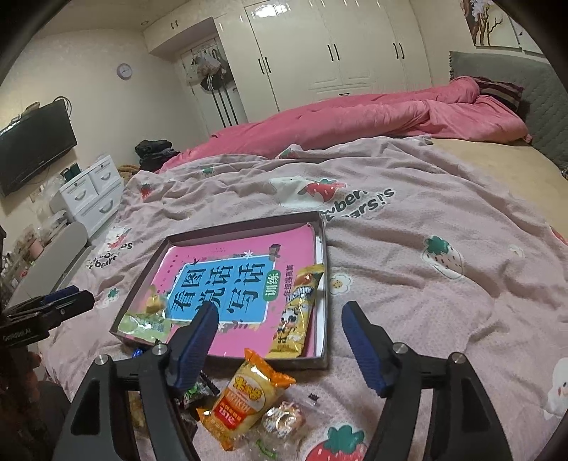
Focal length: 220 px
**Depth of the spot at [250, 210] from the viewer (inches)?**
17.4 in.

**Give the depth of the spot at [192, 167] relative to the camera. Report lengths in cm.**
65.9 cm.

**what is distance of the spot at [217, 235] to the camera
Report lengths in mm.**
382 mm.

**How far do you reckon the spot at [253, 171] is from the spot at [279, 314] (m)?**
0.438 m.

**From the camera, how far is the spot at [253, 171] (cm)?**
56.6 cm.

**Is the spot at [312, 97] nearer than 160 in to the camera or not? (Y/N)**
Y.

